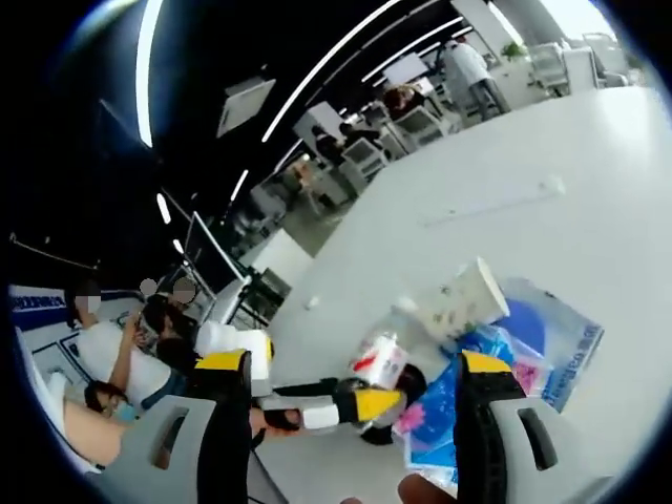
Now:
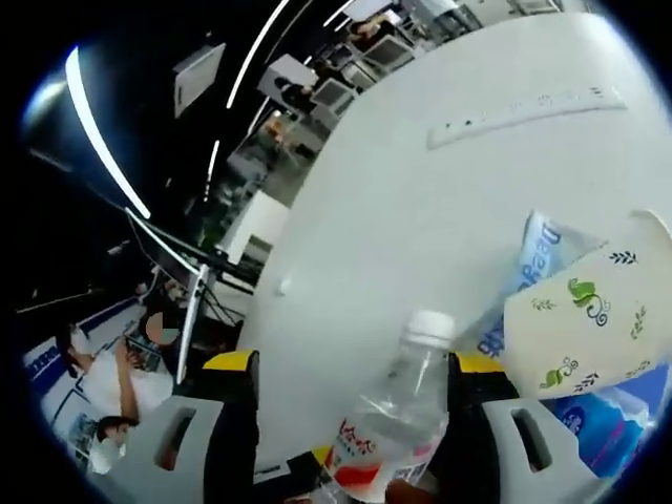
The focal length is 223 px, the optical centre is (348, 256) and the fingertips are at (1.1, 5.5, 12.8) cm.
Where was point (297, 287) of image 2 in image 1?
[322, 306]
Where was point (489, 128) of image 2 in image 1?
[469, 213]
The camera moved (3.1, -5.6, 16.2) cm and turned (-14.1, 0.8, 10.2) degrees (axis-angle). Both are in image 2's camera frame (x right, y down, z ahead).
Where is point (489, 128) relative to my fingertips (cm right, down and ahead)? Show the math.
Same point in image 1: (469, 213)
Lens distortion: too large to triangulate
Depth by eye ≈ 18.8 cm
Right of the camera ≈ 16.4 cm
Down from the camera ≈ -14.9 cm
Offset = (right, down, depth) - fingertips = (16.4, -14.9, 18.8) - (1.1, 5.5, 12.8) = (15.3, -20.4, 6.0) cm
Is that point where the fingertips would close? no
